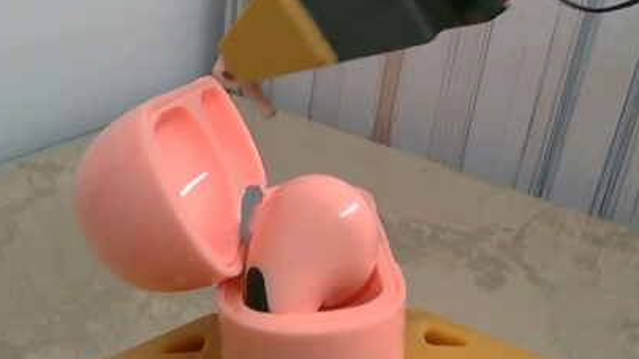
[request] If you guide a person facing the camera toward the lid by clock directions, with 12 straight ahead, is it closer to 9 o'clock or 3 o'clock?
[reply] 3 o'clock
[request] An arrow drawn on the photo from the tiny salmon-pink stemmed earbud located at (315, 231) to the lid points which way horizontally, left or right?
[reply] left
